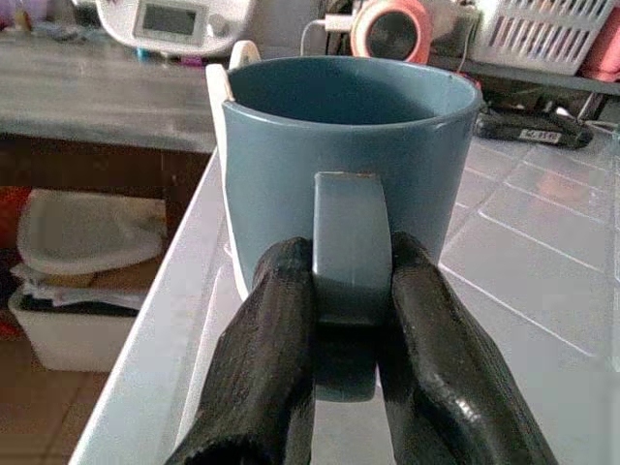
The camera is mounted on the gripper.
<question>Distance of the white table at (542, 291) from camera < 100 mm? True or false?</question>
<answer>false</answer>
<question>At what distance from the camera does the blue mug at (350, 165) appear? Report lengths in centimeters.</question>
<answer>It's about 9.0 cm away.</answer>
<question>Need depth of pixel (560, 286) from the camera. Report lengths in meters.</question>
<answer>Looks like 0.256 m.</answer>
